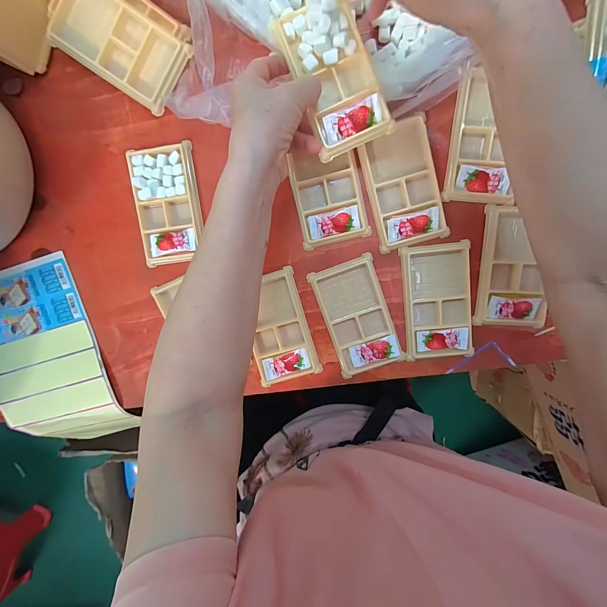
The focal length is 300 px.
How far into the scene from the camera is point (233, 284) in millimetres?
253

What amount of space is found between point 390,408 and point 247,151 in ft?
1.190

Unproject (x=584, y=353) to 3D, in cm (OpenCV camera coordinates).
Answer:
(21.1, 3.8, 22.8)

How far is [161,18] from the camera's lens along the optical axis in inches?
13.15

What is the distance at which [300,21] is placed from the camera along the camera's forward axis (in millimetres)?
288

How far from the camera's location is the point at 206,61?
31.8cm

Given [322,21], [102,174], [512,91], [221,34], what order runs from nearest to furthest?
[512,91] < [322,21] < [221,34] < [102,174]

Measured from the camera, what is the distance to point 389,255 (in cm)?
36.2

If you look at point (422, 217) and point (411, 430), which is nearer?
point (422, 217)

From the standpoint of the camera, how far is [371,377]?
398mm

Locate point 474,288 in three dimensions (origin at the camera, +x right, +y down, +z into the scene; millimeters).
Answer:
(204, -17, 361)

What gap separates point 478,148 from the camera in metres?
0.338

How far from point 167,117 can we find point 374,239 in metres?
0.292

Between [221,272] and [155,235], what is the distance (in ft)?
0.579

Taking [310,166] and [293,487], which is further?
[310,166]

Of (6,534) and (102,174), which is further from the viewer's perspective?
(6,534)

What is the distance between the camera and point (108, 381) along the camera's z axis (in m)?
0.407

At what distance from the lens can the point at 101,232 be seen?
384mm

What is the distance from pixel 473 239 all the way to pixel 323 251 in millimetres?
175

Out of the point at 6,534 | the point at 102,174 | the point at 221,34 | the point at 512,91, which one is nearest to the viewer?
the point at 512,91

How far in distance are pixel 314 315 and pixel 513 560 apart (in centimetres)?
26.8

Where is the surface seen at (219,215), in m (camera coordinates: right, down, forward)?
(-0.068, -0.071, 0.245)

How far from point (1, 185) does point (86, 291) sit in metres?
0.142
